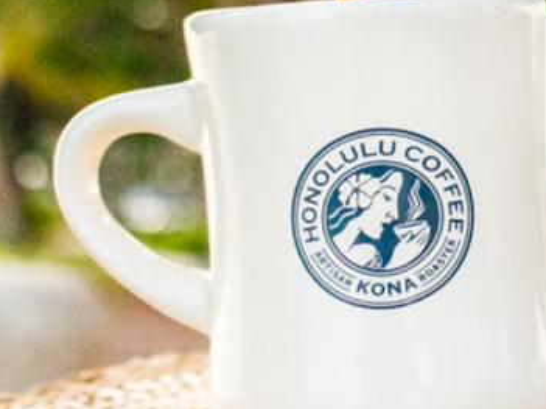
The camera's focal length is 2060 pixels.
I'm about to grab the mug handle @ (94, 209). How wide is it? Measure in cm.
3.3 centimeters
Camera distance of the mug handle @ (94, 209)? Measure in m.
0.464 meters
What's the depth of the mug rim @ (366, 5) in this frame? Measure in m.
0.425 meters
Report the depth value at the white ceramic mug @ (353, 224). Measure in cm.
42.7 centimeters
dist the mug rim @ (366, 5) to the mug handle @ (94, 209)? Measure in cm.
8.8 centimeters
